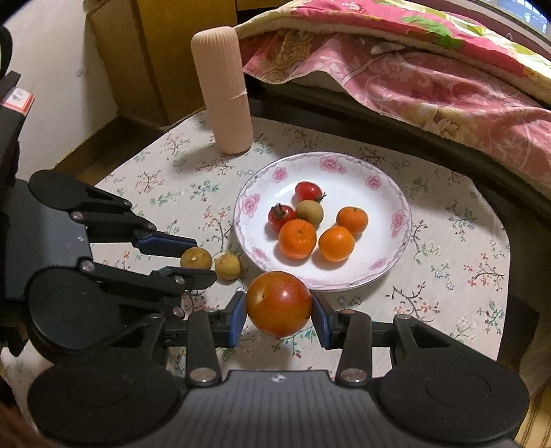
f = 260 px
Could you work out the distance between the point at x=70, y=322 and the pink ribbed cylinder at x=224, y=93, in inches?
11.7in
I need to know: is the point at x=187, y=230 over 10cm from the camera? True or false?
true
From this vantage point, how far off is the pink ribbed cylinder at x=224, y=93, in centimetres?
27.8cm
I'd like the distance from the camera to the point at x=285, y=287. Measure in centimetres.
13.4cm
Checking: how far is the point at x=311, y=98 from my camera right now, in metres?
0.340m
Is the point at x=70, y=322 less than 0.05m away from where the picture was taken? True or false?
false
